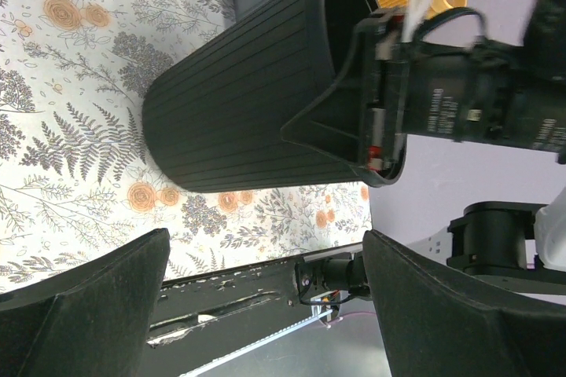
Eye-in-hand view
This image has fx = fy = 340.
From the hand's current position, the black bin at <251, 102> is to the left.
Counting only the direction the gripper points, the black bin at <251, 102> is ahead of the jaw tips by eighteen centimetres.
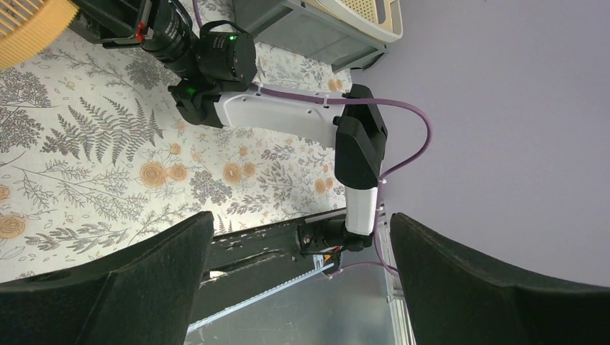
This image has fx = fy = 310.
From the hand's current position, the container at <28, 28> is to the left.
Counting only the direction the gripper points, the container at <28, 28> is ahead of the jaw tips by sixteen centimetres.
